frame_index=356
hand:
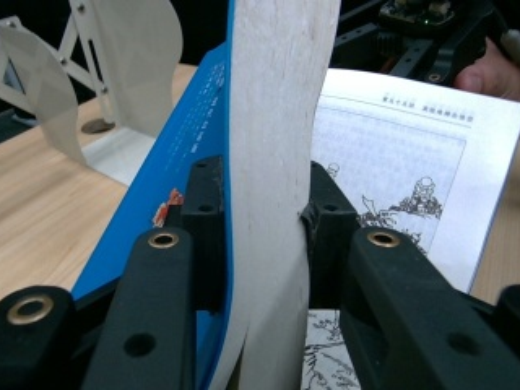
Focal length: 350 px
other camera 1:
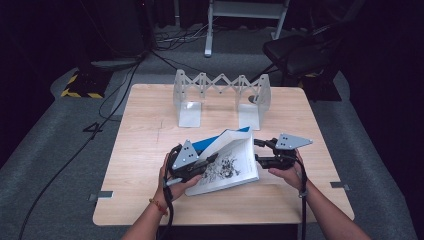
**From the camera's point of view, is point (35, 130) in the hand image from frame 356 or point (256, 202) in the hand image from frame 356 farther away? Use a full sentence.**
In terms of distance to the camera, between point (256, 202) in the hand image from frame 356 and point (35, 130) in the hand image from frame 356 the larger belongs to point (35, 130) in the hand image from frame 356.

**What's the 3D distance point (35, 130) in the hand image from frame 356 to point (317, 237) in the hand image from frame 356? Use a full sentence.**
Measured point to point, point (35, 130) in the hand image from frame 356 and point (317, 237) in the hand image from frame 356 are 50.4 centimetres apart.

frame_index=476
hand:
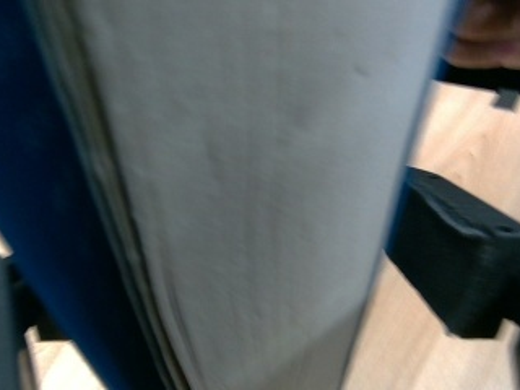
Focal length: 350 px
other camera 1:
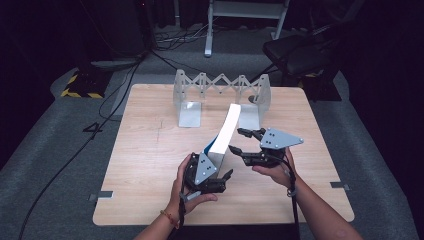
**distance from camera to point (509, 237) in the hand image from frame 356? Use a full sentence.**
Point (509, 237) in the hand image from frame 356 is at a depth of 30.3 centimetres.

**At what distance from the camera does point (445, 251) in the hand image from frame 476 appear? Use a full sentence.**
Along the camera's viewing axis, point (445, 251) in the hand image from frame 476 is 7.5 centimetres out.

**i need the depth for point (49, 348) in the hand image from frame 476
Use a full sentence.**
From the look of it, point (49, 348) in the hand image from frame 476 is 20.5 centimetres from the camera.

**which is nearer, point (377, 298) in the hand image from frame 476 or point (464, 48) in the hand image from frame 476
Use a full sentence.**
Measured from the camera, the closer of point (377, 298) in the hand image from frame 476 and point (464, 48) in the hand image from frame 476 is point (464, 48) in the hand image from frame 476.

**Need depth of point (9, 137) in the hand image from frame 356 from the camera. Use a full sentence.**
The z-distance from the camera to point (9, 137) in the hand image from frame 356 is 170.5 centimetres.

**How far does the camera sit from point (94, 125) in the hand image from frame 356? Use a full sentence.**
The camera depth at point (94, 125) in the hand image from frame 356 is 46.7 centimetres.

